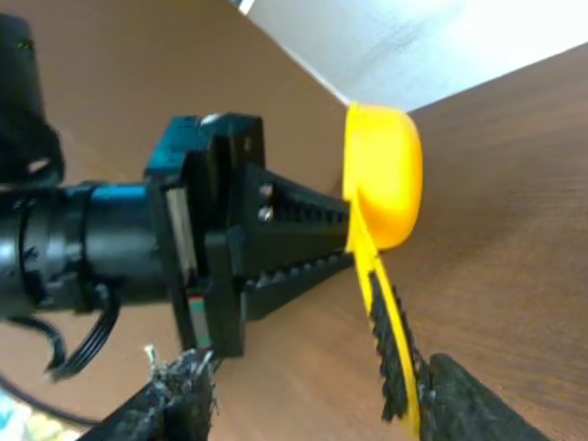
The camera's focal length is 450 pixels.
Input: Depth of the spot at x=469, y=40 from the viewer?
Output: about 62.8cm
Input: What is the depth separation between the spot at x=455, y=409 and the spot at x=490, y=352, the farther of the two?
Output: about 27.8cm
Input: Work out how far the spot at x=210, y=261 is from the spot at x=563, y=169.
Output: about 37.7cm
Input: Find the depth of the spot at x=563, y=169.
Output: about 41.3cm
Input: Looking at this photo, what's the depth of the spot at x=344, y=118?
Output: about 98.5cm
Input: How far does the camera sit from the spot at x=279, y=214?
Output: about 21.6cm
